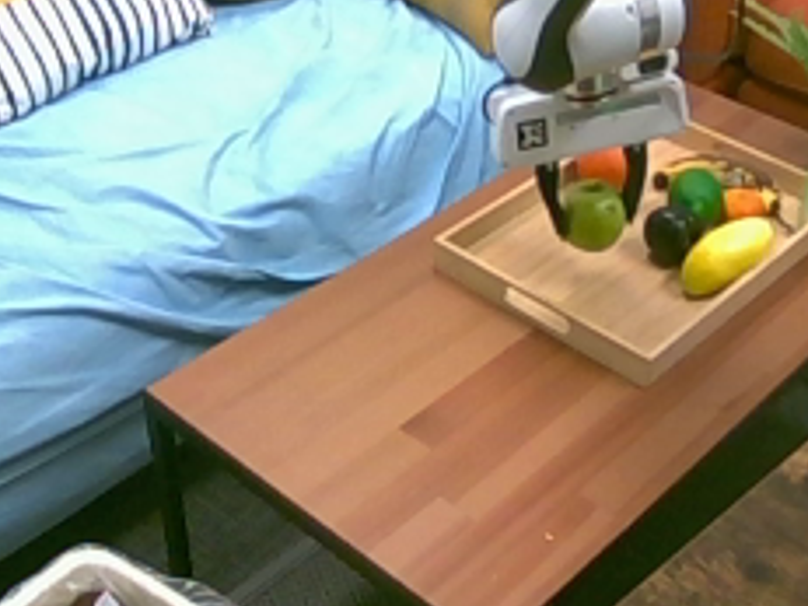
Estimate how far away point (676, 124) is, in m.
1.40
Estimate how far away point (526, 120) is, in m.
1.36
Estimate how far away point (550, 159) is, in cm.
139.1
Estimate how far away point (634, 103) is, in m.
1.38
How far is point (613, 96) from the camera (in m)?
1.37
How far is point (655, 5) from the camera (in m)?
1.21
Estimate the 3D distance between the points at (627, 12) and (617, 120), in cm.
20.1
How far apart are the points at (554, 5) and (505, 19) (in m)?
0.07
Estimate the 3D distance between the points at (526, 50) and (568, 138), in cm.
21.1
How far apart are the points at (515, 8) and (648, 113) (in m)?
0.26
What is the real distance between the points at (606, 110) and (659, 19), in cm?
18.0
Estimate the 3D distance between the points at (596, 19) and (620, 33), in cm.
2.7
